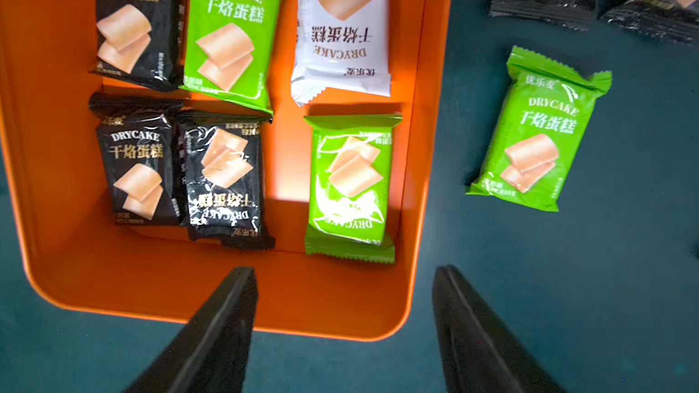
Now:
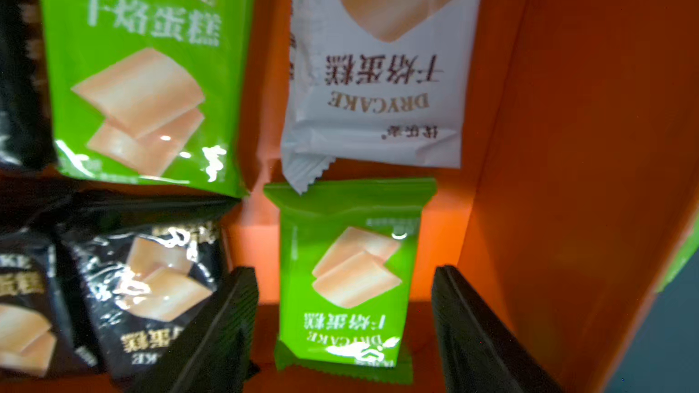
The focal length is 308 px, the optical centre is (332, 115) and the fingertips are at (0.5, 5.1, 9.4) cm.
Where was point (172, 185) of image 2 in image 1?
[234, 103]
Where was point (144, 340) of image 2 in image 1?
[211, 200]
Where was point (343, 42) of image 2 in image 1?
[320, 20]
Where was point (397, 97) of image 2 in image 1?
[349, 50]
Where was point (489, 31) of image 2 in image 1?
[405, 20]
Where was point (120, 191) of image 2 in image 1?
[206, 109]
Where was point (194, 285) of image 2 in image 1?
[243, 163]
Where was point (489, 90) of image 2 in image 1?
[410, 54]
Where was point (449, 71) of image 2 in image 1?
[375, 36]
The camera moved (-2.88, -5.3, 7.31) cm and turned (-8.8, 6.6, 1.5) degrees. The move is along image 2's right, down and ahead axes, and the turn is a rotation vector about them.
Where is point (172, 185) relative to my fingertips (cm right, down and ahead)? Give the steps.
Match in image 1: (234, 103)
Lens distortion: small
Corrected for the turn = (234, 103) rotated by (8.8, -6.6, -1.5) degrees = (190, 56)
Shift in y = 56 - 185 = -129 px
Pixels from centre = 56 - 115 = -59 px
Depth = (focal length * move down - pixels from centre * move ahead) / shift = (308 * (-5.3) - (-59) * 7.31) / (-129) = (-1632.4 - (-431.29)) / (-129) = -1201.11 / (-129) = 9.3 cm
Right of the camera = (x - centre x) * depth / focal length = (172 - 332) * 9.3 / 308 = -4.8 cm
Down from the camera = (y - centre y) * depth / focal length = (185 - 115) * 9.3 / 308 = 2.1 cm
Offset = (right, down, depth) - fingertips = (-4.8, 2.1, 9.3) - (0.5, 5.1, 9.4) = (-5.3, -3.0, -0.1) cm
Between the fingers? no
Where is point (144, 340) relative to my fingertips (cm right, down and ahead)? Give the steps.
Match in image 1: (211, 200)
Lens distortion: small
Corrected for the turn = (211, 200) rotated by (8.8, -6.6, -1.5) degrees = (174, 157)
Shift in y = 157 - 340 = -183 px
Pixels from centre = 157 - 115 = 42 px
Depth = (focal length * move down - pixels from centre * move ahead) / shift = (308 * (-5.3) - 42 * 7.31) / (-183) = (-1632.4 - 307.02) / (-183) = -1939.42 / (-183) = 10.6 cm
Right of the camera: about -6.5 cm
Down from the camera: about 7.3 cm
Offset = (right, down, depth) - fingertips = (-6.5, 7.3, 10.6) - (0.5, 5.1, 9.4) = (-7.0, 2.2, 1.2) cm
Between the fingers? no
